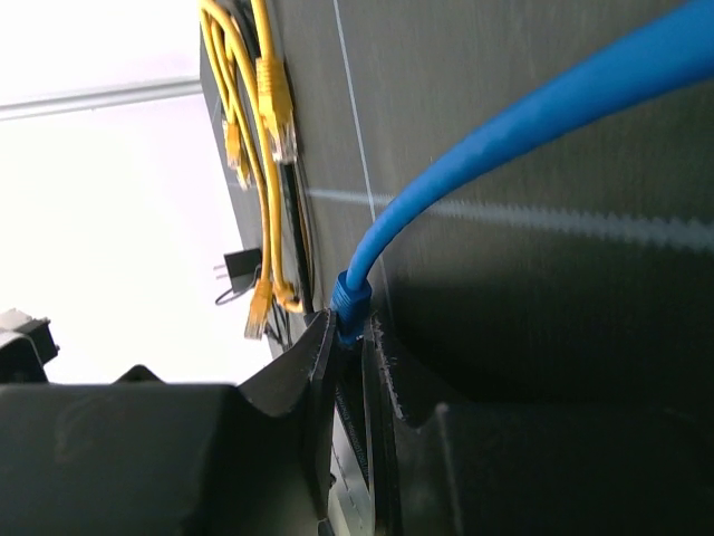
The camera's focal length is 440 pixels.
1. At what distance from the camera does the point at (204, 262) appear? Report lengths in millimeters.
884 millimeters
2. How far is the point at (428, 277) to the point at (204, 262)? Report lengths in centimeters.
84.0 centimeters
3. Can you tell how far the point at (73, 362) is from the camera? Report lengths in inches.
33.1 inches
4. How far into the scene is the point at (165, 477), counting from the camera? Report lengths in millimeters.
30 millimeters
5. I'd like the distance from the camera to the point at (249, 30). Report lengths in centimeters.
21.7 centimeters
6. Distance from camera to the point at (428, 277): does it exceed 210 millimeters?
no
